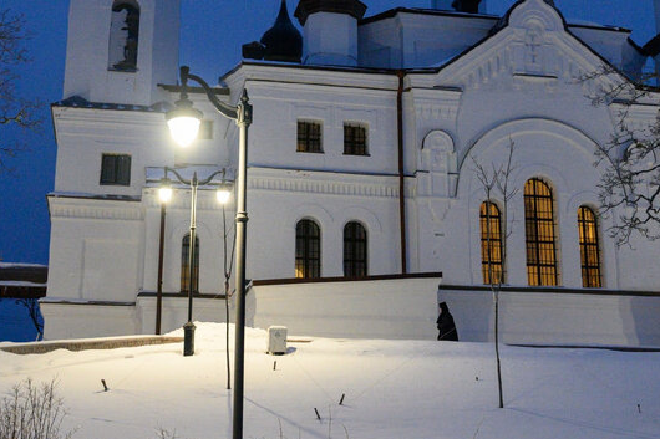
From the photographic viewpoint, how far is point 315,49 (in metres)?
30.3

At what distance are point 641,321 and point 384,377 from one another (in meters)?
15.1

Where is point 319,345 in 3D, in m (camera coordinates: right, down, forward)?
(-0.21, 2.51, 19.59)

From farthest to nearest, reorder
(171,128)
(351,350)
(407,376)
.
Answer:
1. (351,350)
2. (407,376)
3. (171,128)

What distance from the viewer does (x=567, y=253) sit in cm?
2895

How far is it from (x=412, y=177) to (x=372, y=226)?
188 centimetres

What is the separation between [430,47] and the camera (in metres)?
31.4

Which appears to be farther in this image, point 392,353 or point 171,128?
point 392,353

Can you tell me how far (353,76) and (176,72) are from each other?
21.7 feet

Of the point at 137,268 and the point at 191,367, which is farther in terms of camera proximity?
the point at 137,268

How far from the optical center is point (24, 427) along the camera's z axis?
8.25 meters

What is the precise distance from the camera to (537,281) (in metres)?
28.6

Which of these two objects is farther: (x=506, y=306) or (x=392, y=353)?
(x=506, y=306)

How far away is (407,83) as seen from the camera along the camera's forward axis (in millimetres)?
28700

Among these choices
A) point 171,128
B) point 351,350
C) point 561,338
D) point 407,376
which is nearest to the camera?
point 171,128

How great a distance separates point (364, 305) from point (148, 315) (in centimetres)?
677

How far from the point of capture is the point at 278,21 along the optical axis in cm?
3743

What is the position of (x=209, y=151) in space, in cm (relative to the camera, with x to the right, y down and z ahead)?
(-386, -223, 3086)

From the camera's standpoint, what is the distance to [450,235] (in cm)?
2771

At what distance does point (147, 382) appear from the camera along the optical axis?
1475cm

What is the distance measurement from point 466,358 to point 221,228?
1175cm

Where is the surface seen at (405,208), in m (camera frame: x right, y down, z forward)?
(2.23, -0.35, 28.33)

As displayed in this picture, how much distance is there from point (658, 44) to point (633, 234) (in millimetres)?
8465
